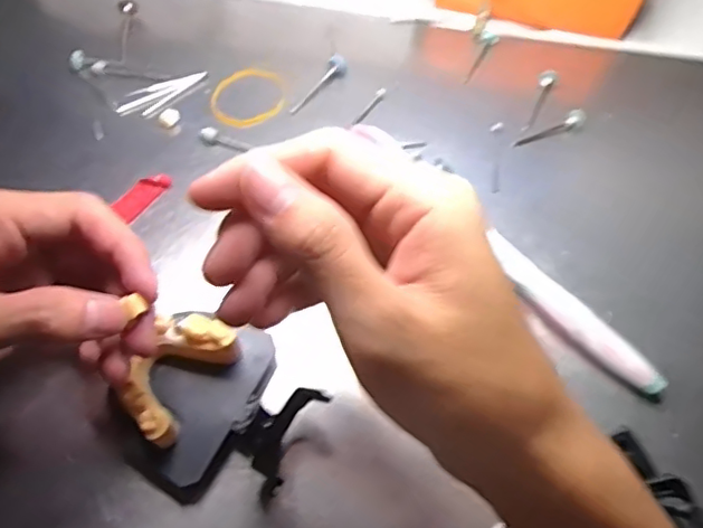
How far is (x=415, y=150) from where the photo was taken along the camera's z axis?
1.179 ft

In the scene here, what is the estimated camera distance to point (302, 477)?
10.83 inches

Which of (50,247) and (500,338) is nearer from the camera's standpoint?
(500,338)

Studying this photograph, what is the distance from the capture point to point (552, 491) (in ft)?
0.59

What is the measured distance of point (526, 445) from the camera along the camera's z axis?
0.18m

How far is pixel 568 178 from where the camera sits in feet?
1.19

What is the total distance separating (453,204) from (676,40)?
0.32 metres

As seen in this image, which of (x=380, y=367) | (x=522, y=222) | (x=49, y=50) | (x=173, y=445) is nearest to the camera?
(x=380, y=367)

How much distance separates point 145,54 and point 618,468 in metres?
0.36

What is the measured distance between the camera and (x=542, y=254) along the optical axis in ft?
1.09

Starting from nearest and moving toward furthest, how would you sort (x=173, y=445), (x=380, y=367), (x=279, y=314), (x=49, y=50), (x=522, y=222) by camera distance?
(x=380, y=367)
(x=279, y=314)
(x=173, y=445)
(x=522, y=222)
(x=49, y=50)

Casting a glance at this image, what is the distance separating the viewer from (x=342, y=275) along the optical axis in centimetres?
17.2

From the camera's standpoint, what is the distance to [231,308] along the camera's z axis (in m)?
0.20

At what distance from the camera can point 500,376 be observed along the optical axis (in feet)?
0.58

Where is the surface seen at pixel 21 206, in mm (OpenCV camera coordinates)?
(-122, -21, 238)

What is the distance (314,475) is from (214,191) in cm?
14.2

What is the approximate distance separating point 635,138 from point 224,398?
0.27m

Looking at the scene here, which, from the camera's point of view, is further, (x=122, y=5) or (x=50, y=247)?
(x=122, y=5)

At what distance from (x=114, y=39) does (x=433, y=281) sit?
0.32 m

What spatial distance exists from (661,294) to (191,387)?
23.2 cm

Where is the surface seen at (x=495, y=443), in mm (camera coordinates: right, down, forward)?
(39, 48, 180)

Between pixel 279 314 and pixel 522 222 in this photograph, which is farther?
pixel 522 222

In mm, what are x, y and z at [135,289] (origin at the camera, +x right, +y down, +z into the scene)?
(-78, 9, 234)
